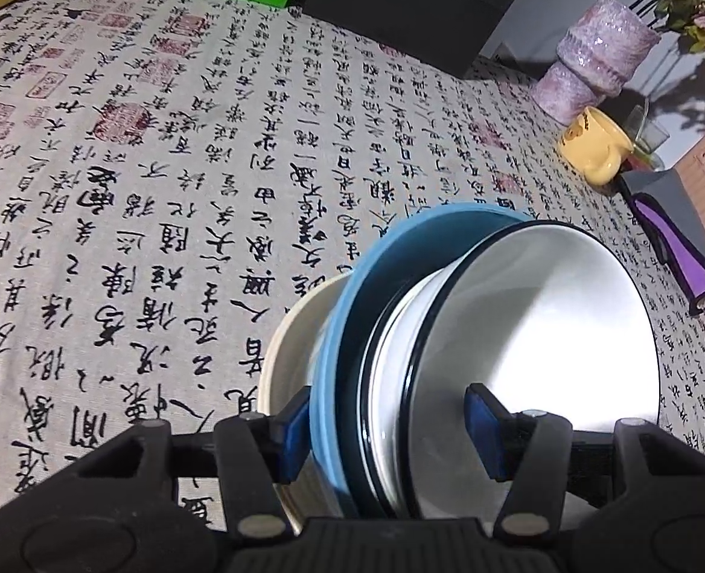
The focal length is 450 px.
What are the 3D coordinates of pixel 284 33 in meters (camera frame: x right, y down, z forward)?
(-0.091, -0.314, 0.497)

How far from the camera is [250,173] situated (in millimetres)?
332

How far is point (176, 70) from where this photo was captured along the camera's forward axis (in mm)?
375

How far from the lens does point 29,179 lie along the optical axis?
249 mm

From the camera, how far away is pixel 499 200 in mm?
447

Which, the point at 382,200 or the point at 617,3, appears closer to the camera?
the point at 382,200

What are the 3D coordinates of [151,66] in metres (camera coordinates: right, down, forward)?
(-0.198, -0.209, 0.367)

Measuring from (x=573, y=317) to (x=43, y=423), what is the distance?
250 millimetres

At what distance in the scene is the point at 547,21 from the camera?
129.6 cm

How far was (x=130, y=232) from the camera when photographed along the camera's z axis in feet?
0.86

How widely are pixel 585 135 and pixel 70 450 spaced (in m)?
0.68

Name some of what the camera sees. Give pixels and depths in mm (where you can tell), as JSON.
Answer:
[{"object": "tablecloth", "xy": [127, 185], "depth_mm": 281}, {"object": "grey-purple cloth", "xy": [674, 221], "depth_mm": 519}, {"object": "yellow mug", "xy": [596, 148], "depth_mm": 553}, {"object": "purple vase", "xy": [596, 51], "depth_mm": 577}, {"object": "blue bowl", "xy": [349, 304]}]

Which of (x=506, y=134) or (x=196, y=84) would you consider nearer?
(x=196, y=84)

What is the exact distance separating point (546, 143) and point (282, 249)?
0.49 metres

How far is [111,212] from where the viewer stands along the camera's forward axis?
26.5 cm

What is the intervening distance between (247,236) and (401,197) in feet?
0.49

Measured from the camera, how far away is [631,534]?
0.05 m

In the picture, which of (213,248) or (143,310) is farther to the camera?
(213,248)
